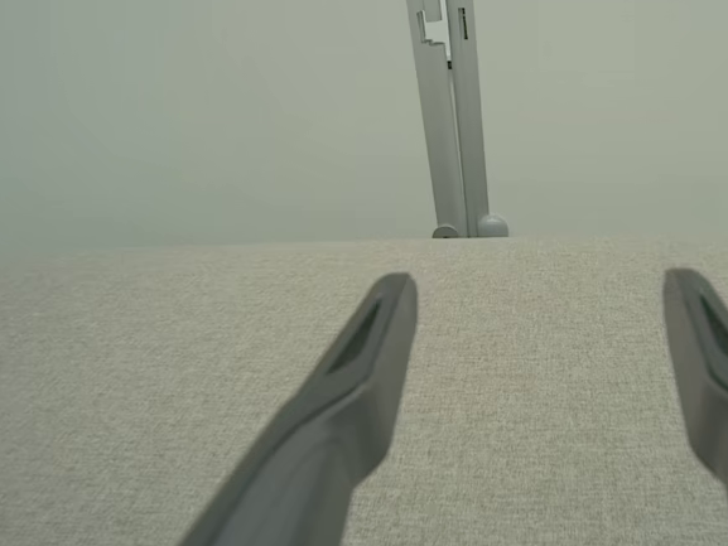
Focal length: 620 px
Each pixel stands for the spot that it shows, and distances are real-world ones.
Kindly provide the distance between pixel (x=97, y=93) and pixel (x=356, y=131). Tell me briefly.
Estimated: 32.2 cm.

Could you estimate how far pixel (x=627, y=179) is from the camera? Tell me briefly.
72.2 cm.

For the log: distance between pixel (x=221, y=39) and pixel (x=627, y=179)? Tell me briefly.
Somewhere around 51.3 cm.

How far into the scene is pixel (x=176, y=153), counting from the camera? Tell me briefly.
Around 85.6 cm.

